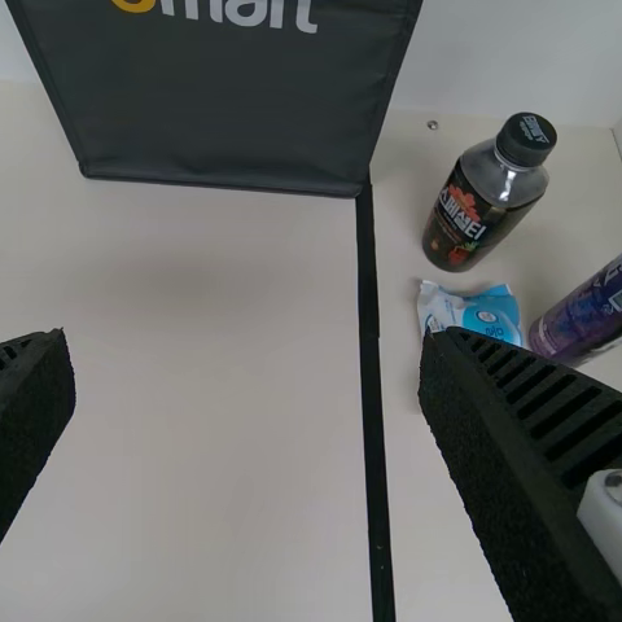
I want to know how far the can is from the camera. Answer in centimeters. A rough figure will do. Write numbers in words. thirty-eight centimetres
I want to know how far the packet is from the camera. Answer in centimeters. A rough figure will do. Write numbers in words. forty-three centimetres
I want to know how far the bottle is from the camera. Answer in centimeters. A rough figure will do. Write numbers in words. forty-two centimetres
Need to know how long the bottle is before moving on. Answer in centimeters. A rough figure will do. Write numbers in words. sixteen centimetres
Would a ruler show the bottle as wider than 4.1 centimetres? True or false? true
